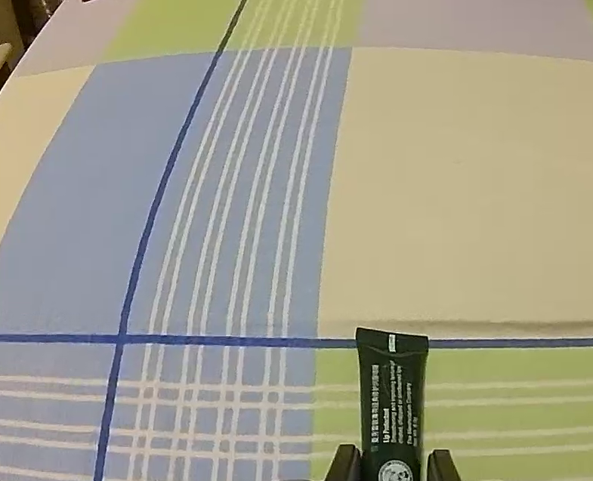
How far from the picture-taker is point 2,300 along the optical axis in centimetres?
21.7

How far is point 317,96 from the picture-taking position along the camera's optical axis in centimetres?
26.8

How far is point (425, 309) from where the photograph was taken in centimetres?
19.2

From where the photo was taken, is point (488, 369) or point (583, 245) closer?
point (488, 369)

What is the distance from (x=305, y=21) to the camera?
31.1cm

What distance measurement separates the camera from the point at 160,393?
0.18 metres

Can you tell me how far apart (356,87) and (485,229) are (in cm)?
10.2

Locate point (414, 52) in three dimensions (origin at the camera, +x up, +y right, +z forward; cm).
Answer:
(10.2, 5.9, 28.5)

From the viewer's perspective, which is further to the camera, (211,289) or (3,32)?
(3,32)

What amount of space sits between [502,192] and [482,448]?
0.358ft

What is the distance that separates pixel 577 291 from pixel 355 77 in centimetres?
15.1

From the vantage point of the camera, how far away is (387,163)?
0.24m

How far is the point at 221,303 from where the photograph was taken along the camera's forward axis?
0.667 feet

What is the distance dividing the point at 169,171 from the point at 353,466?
16.2 centimetres

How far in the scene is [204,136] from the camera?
0.26 metres

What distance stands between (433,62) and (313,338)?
167 mm

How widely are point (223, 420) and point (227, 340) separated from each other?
2.9cm

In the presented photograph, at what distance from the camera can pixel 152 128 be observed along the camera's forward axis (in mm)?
266

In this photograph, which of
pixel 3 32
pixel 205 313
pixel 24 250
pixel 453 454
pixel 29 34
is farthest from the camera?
pixel 29 34

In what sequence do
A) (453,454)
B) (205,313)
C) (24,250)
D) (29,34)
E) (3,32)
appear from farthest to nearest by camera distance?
(29,34), (3,32), (24,250), (205,313), (453,454)

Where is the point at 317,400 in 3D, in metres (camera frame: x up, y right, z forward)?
(-0.051, 0.006, 0.177)

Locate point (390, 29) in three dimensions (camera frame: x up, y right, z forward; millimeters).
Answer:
(120, 49, 300)

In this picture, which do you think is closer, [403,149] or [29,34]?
[403,149]
